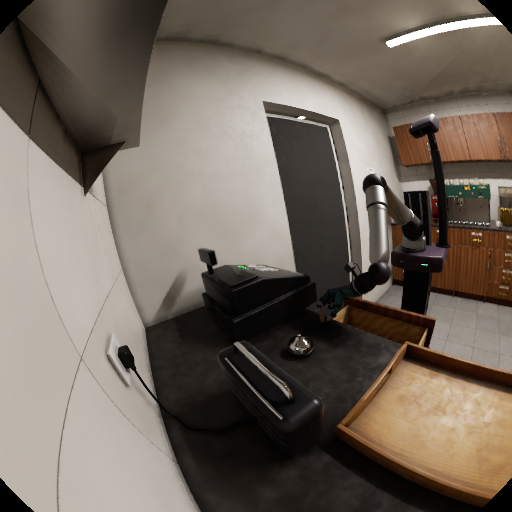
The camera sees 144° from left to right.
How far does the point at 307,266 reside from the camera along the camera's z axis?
1598mm

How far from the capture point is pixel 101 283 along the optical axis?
403 millimetres

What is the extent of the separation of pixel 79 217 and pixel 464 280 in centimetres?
303.9

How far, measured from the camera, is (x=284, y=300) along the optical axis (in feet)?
2.432

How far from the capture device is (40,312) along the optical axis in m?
0.120

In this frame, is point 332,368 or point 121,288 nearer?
point 332,368

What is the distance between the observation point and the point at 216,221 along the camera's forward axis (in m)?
1.040

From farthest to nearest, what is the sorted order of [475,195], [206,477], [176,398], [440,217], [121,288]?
[475,195] → [440,217] → [121,288] → [176,398] → [206,477]

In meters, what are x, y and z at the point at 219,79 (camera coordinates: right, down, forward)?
(-0.227, -1.096, 0.920)

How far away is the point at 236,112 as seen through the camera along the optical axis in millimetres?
1015

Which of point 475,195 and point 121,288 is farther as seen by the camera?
point 475,195

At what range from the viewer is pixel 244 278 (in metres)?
0.691

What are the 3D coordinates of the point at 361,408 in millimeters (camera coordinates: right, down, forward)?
(211, 306, 290)

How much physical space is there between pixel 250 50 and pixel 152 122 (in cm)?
100.8

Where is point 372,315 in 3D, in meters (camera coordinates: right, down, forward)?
(0.509, 0.260, 0.767)

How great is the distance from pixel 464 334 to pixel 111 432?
2376 mm

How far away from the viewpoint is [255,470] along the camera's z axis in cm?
23.0

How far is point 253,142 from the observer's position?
1.099 metres

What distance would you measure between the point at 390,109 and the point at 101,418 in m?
3.724

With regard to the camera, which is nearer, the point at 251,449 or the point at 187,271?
the point at 251,449

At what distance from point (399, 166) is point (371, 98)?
3.565 ft

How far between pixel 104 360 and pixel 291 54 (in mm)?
2047

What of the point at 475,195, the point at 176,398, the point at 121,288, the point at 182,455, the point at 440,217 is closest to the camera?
the point at 182,455
